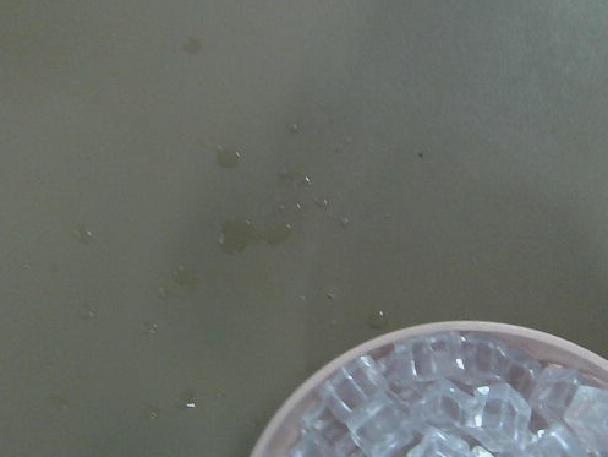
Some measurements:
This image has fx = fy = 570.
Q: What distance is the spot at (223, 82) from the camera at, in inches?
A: 14.9 inches.
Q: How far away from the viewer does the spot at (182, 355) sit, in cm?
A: 37.4 centimeters.
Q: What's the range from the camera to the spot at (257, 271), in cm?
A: 36.9 centimeters.
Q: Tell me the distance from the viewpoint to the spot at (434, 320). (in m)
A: 0.350 meters.
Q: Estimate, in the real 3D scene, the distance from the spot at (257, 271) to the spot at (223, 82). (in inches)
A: 5.0 inches.
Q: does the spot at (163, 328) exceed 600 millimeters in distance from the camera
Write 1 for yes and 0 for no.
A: 0
